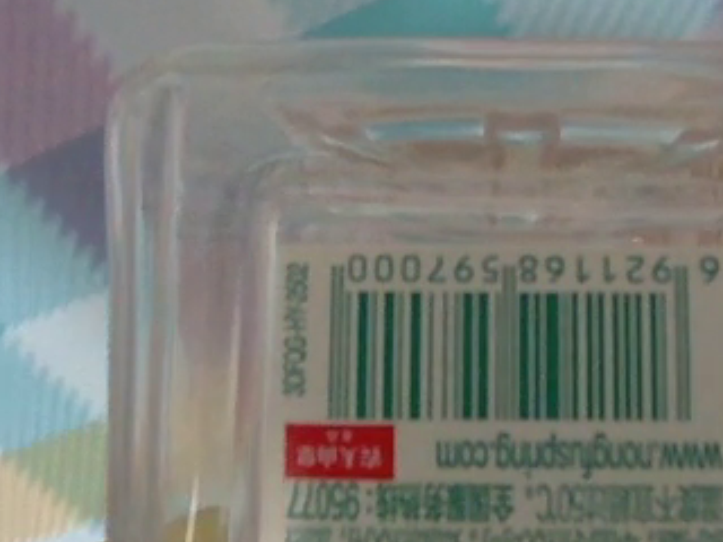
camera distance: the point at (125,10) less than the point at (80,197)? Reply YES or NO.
YES
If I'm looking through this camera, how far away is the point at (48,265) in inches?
20.1
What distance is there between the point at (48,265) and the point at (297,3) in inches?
8.6
